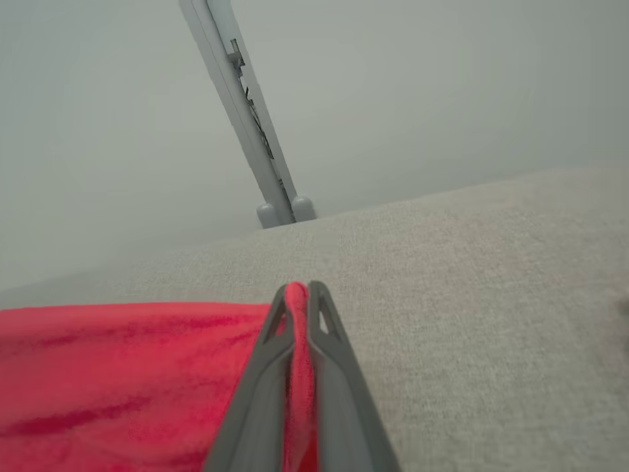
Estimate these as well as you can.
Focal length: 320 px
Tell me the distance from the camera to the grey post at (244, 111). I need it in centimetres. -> The grey post at (244, 111) appears at a camera distance of 55.2 cm.
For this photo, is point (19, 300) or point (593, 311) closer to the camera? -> Of point (19, 300) and point (593, 311), the one in front from the camera's view is point (593, 311).
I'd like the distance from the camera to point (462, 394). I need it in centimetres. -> By my estimate, point (462, 394) is 13.5 cm from the camera.
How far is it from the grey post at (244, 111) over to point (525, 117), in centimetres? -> The Euclidean distance from the grey post at (244, 111) to point (525, 117) measures 43.8 cm.
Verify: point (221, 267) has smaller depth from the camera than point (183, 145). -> Yes.
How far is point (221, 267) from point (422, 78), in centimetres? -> Going straight from point (221, 267) to point (422, 78) covers 41.2 cm.
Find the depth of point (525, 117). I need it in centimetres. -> The distance between the lens and point (525, 117) is 51.1 cm.
